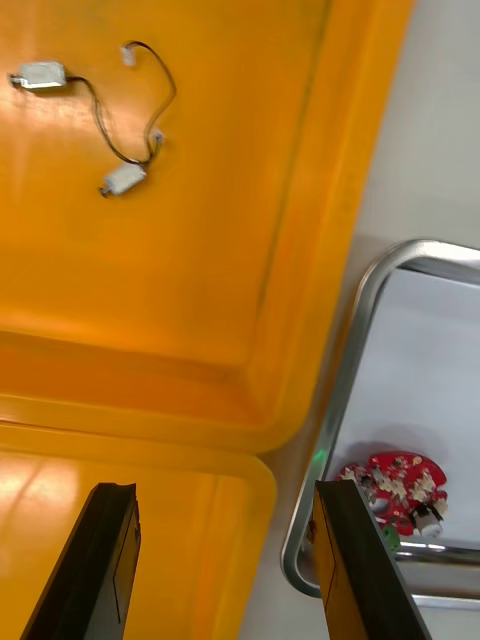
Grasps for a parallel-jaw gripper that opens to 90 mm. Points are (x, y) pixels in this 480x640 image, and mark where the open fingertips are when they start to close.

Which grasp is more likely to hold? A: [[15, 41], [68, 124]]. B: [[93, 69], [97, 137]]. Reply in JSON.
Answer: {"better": "A", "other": "misses"}

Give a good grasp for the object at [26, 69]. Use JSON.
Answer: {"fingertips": [[41, 44], [51, 115]]}

